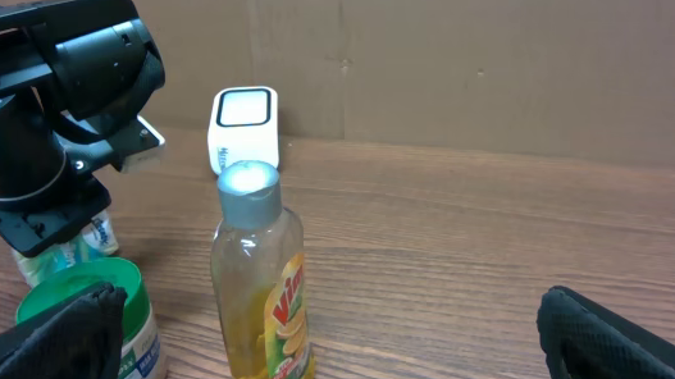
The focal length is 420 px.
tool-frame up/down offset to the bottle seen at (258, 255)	Down: 2.5 in
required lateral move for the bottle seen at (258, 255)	Left
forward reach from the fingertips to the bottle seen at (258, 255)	3.9 in
